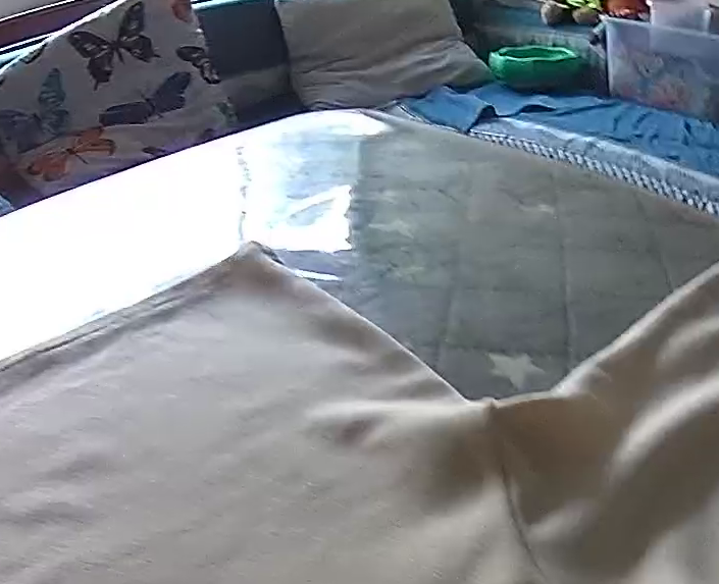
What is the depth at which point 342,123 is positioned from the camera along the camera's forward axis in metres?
0.676

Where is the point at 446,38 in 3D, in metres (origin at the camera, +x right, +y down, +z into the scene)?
(0.241, -0.827, 2.352)

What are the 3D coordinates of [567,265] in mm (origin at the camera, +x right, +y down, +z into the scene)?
(104, -15, 376)

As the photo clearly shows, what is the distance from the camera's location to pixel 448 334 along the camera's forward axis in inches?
12.60

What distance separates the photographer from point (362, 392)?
27.2 cm

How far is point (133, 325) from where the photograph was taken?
352mm

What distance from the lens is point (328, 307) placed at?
32.9 centimetres

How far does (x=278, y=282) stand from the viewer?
14.12 inches

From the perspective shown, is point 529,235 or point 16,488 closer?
point 16,488

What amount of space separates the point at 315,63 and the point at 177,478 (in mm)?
2120

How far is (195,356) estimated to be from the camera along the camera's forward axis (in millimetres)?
315

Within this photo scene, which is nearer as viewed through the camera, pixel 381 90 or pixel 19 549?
pixel 19 549

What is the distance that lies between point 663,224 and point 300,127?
13.87 inches

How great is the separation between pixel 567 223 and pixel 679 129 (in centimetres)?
153.6

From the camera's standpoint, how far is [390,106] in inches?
82.83

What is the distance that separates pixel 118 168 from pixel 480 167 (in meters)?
1.514

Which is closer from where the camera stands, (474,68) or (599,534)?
(599,534)
